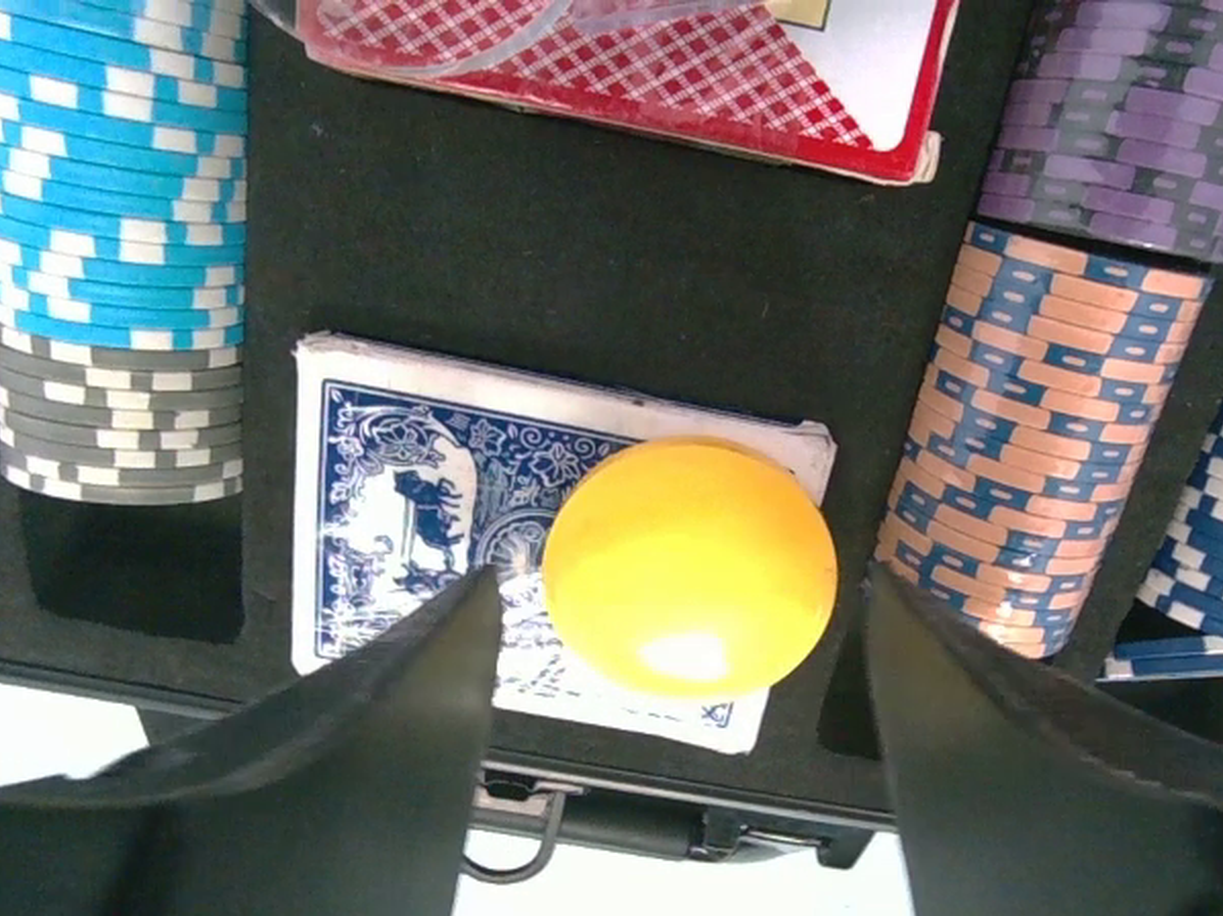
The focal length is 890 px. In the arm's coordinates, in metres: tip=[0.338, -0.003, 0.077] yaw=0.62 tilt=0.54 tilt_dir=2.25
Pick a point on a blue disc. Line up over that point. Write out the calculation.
Blue disc: pixel (56, 240)
Where the gripper would land: (682, 591)
Offset right in the picture ≈ -0.091 m
Offset up in the picture ≈ 0.057 m
Picture right, in the arm's axes = (cos(yaw), sin(yaw)) = (cos(0.62), sin(0.62)) = (0.814, 0.581)
Picture up, in the arm's axes = (-sin(yaw), cos(yaw)) = (-0.581, 0.814)
Move = offset right · picture right + offset up · picture up = -0.091 · (0.814, 0.581) + 0.057 · (-0.581, 0.814) = (-0.107, -0.006) m
New position = tip + move = (0.338, -0.003) + (-0.107, -0.006) = (0.231, -0.009) m
Length of the move = √((-0.107)² + (-0.006)²) = 0.107 m
Lined up before the move (within 0.02 m)? 0.107 ≥ 0.02, so no
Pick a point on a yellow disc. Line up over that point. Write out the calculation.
Yellow disc: pixel (688, 567)
Where the gripper would land: (682, 591)
Offset right in the picture ≈ 0.001 m
Offset up in the picture ≈ 0.009 m
Picture right, in the arm's axes = (cos(yaw), sin(yaw)) = (cos(0.62), sin(0.62)) = (0.814, 0.581)
Picture up, in the arm's axes = (-sin(yaw), cos(yaw)) = (-0.581, 0.814)
Move = offset right · picture right + offset up · picture up = 0.001 · (0.814, 0.581) + 0.009 · (-0.581, 0.814) = (-0.004, 0.008) m
New position = tip + move = (0.338, -0.003) + (-0.004, 0.008) = (0.334, 0.005) m
Length of the move = √((-0.004)² + 0.008²) = 0.009 m
Lined up before the move (within 0.02 m)? 0.009 < 0.02, so yes
